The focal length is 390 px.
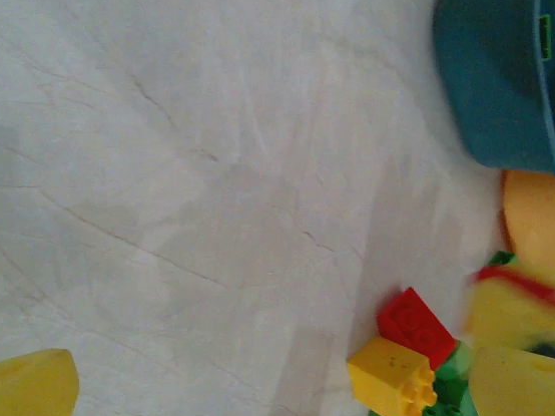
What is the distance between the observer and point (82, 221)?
0.14m

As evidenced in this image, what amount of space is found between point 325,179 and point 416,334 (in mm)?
123

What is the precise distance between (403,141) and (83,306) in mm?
205

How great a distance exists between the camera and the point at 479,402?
9.0 centimetres

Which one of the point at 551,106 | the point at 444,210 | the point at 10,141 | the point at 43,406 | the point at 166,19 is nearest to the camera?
the point at 43,406

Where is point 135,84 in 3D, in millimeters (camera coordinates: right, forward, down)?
(-54, 150, -47)

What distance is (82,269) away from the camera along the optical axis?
0.474ft

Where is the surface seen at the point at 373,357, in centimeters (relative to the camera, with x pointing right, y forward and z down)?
(5.9, 24.2, 9.3)

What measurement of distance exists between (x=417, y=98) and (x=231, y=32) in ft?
0.47

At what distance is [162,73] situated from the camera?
0.511 ft

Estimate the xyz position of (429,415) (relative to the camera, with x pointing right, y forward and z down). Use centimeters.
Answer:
(10.4, 26.4, 14.1)

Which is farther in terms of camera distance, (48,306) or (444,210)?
(444,210)

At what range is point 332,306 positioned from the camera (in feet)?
0.76

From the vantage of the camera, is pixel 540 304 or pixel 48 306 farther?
pixel 540 304

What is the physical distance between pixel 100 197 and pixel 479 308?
157 mm

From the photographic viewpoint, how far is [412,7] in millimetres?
246

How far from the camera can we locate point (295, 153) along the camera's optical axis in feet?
0.66

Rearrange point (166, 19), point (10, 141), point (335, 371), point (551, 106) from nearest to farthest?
point (10, 141) < point (166, 19) < point (335, 371) < point (551, 106)

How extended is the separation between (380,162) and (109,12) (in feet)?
0.54

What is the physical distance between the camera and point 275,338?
207mm

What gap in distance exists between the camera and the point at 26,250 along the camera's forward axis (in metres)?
0.13

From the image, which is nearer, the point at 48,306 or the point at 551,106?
the point at 48,306

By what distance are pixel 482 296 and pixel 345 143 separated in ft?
0.35
